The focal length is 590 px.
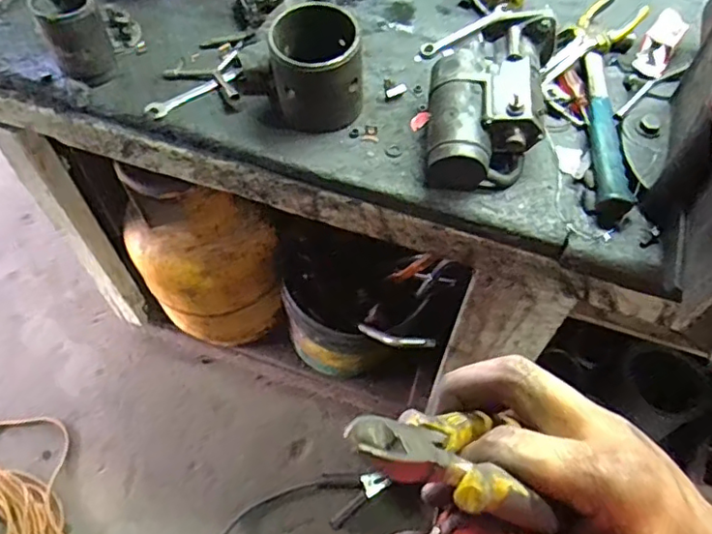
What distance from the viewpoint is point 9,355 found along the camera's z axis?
156.1cm

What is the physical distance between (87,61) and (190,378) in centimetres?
85.0

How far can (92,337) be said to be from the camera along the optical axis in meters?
1.569

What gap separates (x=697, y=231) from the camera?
57.3 cm

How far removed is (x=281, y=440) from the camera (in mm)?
1415

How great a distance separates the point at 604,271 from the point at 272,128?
0.455 metres

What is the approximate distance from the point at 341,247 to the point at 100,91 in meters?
0.568

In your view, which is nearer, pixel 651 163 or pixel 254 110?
pixel 651 163

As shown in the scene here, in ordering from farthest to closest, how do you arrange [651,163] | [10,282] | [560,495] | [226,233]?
[10,282]
[226,233]
[651,163]
[560,495]

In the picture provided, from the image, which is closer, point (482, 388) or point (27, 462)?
point (482, 388)

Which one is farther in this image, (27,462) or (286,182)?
(27,462)

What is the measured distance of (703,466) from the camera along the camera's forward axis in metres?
1.167

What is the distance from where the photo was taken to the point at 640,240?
2.201 feet

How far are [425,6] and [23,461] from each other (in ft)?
4.239

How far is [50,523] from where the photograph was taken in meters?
1.326

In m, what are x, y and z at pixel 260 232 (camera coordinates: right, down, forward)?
(-0.171, -0.063, 1.078)

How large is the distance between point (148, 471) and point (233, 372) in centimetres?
27.6

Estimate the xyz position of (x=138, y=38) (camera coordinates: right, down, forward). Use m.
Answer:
(-0.315, -0.333, 0.862)

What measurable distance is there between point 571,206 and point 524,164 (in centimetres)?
8.4

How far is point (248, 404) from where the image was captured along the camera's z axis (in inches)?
56.28

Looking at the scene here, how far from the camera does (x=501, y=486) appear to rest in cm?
23.2

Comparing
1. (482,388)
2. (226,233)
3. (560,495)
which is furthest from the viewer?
(226,233)

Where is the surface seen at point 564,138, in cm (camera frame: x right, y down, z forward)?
(27.8, -17.1, 76.7)
